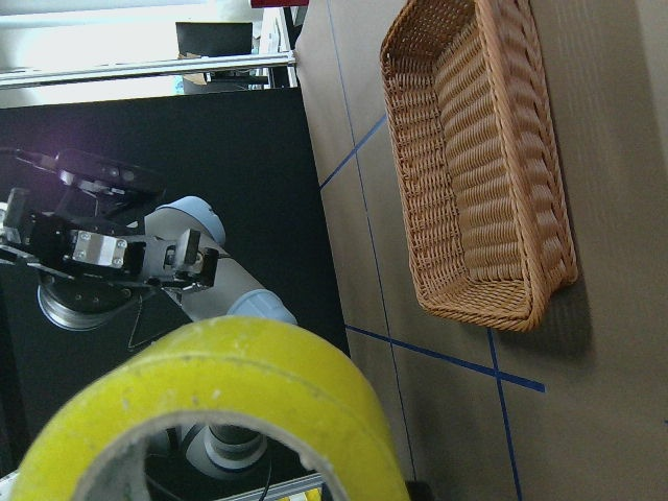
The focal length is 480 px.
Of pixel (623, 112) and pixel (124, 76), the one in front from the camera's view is pixel (623, 112).
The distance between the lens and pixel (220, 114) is 137.3 cm.
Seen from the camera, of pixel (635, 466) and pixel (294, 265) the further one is pixel (294, 265).
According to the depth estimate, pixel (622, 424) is 40.5 cm from the camera.
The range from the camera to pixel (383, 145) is 83.9 cm.
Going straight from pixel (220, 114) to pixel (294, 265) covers 47.9 cm.
